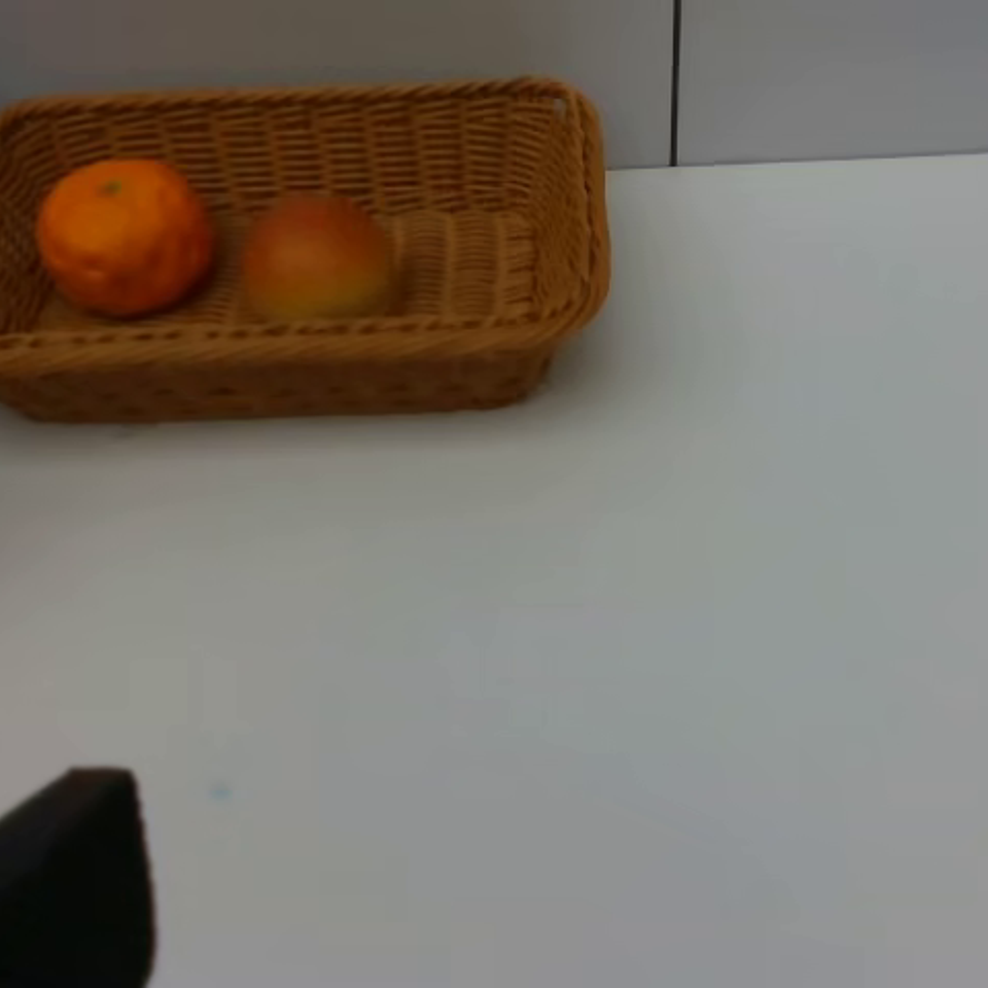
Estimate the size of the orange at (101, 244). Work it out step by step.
Physical span ≈ 7.1 cm
Endpoints: (43, 264), (205, 210)
Span in pixels = √((205 - 43)² + (264 - 210)²) = 171 px
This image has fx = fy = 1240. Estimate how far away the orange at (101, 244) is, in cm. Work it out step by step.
Depth = focal length × physical span / span in pixels = 1240 × 7.1 / 171 = 51.5 cm
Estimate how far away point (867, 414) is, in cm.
51.5
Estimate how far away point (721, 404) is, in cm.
52.2
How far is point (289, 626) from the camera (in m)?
0.451
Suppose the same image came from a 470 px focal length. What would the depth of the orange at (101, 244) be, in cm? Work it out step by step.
Depth = focal length × physical span / span in pixels = 470 × 7.1 / 171 = 19.5 cm
